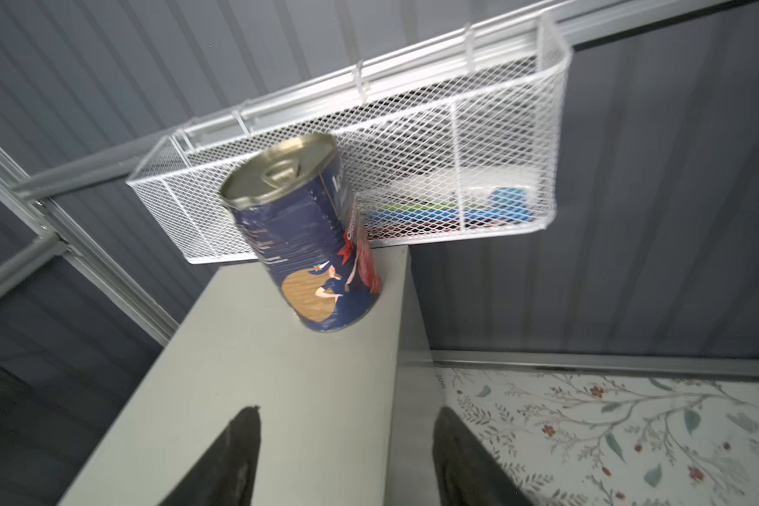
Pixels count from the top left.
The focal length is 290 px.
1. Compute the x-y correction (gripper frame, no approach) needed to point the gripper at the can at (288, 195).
left: 3 centimeters / up: 5 centimeters
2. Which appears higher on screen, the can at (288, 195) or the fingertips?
the can at (288, 195)
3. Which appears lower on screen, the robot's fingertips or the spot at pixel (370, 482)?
the spot at pixel (370, 482)
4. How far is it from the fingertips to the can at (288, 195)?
~10 centimeters
